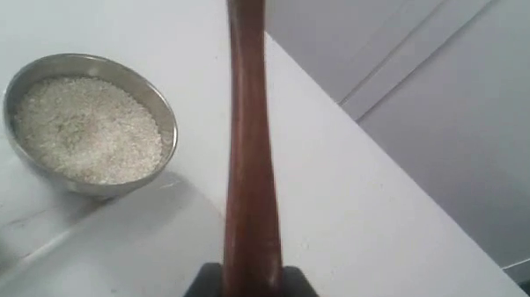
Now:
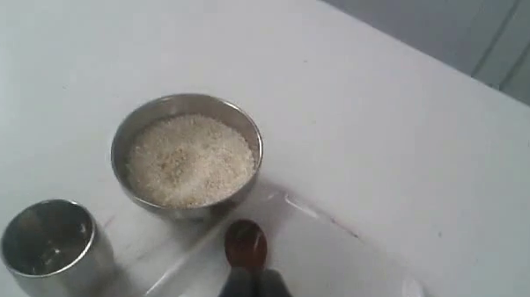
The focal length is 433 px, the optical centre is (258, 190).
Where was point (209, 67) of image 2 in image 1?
[119, 31]
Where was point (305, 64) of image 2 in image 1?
[216, 60]
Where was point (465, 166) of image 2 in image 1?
[333, 191]
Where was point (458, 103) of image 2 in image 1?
[336, 135]
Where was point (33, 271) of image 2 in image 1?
out of view
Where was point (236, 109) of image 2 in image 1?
[154, 90]
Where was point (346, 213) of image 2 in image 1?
hidden
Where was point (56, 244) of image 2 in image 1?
out of view
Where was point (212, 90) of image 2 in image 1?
[119, 57]
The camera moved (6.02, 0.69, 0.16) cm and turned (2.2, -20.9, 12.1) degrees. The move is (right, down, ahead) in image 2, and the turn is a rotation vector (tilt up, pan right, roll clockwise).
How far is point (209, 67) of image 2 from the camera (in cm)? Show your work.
Match in image 1: (119, 31)
Lens distortion: small
With the camera's turn undone = (119, 31) rotated by (-2.2, 20.9, -12.1) degrees = (255, 72)
Disparity in x = 255 - 209 = 46 px
Pixels from centre = 255 - 258 = -3 px
Depth = (focal length · move right - pixels from centre · move ahead) / disparity = (433 · 6.02 - (-3) · 0.16) / 46 = (2606.66 - (-0.48)) / 46 = 2607.14 / 46 = 56.7 cm
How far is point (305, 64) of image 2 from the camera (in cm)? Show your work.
Match in image 1: (216, 60)
Lens distortion: small
With the camera's turn undone = (216, 60) rotated by (-2.2, 20.9, -12.1) degrees = (350, 70)
Disparity in x = 350 - 305 = 45 px
Pixels from centre = 350 - 258 = 92 px
Depth = (focal length · move right - pixels from centre · move ahead) / disparity = (433 · 6.02 - 92 · 0.16) / 45 = (2606.66 - 14.72) / 45 = 2591.94 / 45 = 57.6 cm
